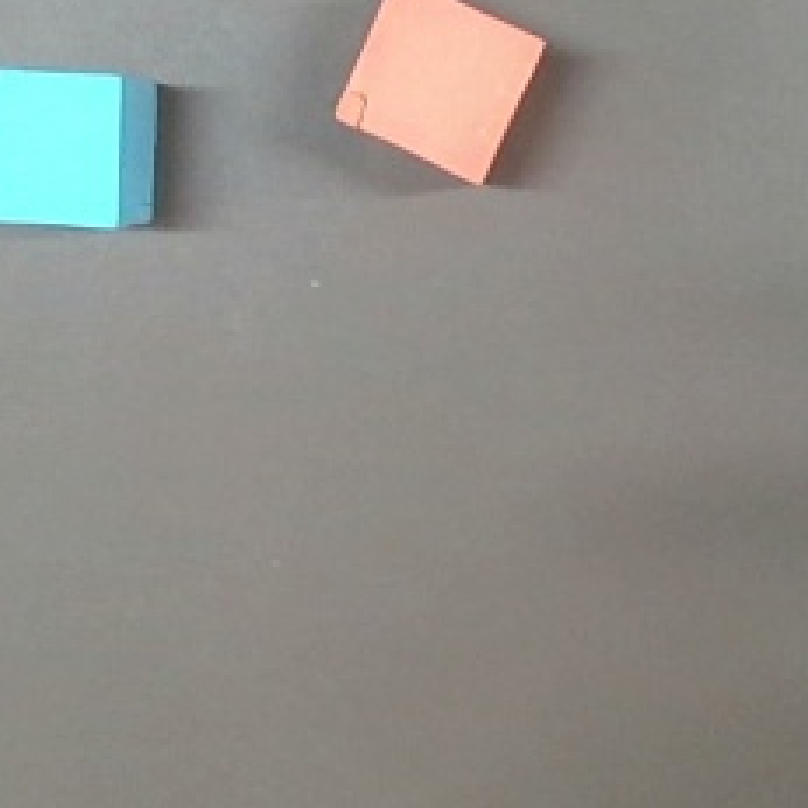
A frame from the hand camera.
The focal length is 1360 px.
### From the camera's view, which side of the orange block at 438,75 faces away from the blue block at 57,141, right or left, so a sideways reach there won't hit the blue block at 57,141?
right

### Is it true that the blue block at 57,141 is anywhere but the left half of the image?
no

